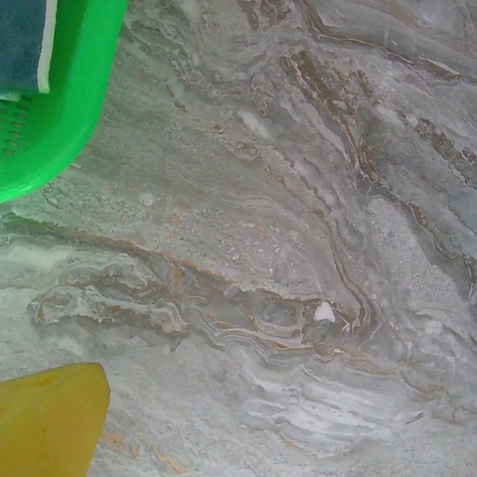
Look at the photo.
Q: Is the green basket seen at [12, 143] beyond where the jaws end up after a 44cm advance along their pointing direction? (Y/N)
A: N
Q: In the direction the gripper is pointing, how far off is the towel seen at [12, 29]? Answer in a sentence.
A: The towel seen at [12, 29] lies ahead of the gripper tips, along the gripper axis, by 7.8in.
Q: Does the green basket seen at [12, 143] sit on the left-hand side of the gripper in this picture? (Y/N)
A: Y
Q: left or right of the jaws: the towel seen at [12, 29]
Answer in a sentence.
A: Relative to the gripper, the towel seen at [12, 29] is on the left.
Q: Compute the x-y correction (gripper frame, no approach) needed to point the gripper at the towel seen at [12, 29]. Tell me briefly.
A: It's 7.0in left and 3.4in up in the gripper's frame.
